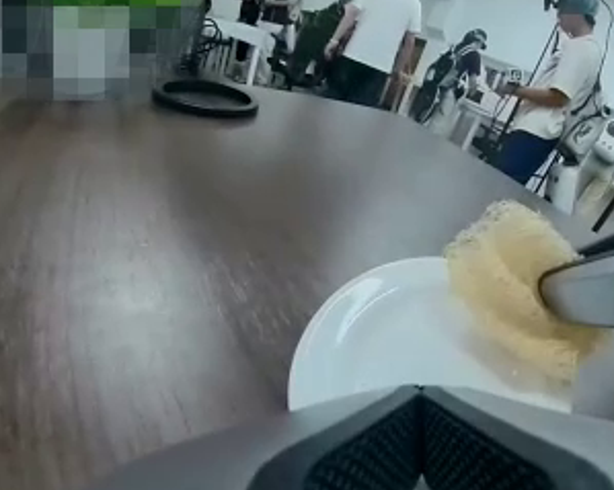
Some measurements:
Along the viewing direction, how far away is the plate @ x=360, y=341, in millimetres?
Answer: 136 millimetres from the camera.
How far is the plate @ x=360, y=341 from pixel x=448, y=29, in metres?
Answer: I get 4.524 metres.
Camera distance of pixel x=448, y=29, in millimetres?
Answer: It's about 3213 millimetres away.
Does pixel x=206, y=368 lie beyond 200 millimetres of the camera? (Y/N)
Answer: N
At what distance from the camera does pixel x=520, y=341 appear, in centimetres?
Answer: Close to 11.8 centimetres.
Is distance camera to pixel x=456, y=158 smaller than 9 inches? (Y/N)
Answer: N
